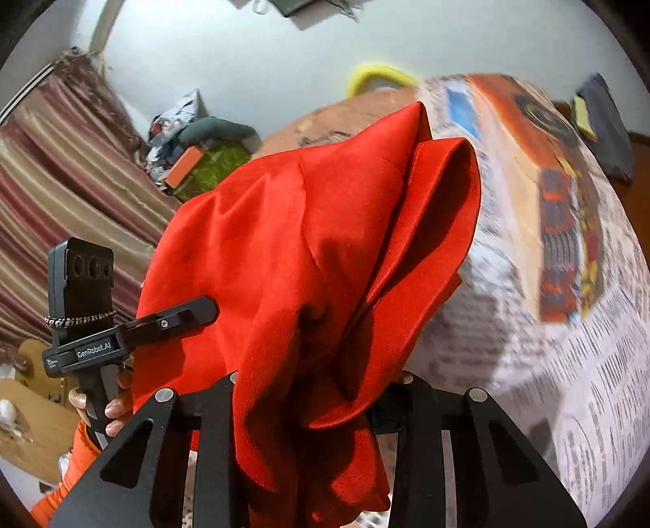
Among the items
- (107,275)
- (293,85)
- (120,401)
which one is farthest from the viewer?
(293,85)

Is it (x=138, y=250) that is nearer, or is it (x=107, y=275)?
(x=107, y=275)

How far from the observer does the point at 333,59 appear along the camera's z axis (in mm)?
848

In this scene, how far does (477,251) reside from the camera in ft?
0.727

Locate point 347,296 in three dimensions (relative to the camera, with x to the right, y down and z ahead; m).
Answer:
(0.009, 0.008, 0.081)

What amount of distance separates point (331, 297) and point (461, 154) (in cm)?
7.5

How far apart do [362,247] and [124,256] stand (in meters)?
1.758

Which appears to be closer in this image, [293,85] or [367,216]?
[367,216]

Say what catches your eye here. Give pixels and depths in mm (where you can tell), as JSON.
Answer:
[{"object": "red garment", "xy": [325, 244], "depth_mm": 82}, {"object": "printed bed cover", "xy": [568, 325]}]

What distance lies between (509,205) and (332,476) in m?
0.319

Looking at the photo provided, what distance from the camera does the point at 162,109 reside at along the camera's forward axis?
1290 millimetres

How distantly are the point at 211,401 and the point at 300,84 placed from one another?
138.0cm

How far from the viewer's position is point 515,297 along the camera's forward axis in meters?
0.175

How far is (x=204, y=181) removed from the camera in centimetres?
128.9

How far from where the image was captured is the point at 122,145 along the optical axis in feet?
4.075

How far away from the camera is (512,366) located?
143 mm

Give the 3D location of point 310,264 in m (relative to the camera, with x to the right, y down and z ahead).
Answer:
(-0.002, -0.002, 0.080)

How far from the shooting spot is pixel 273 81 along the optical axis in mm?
1029
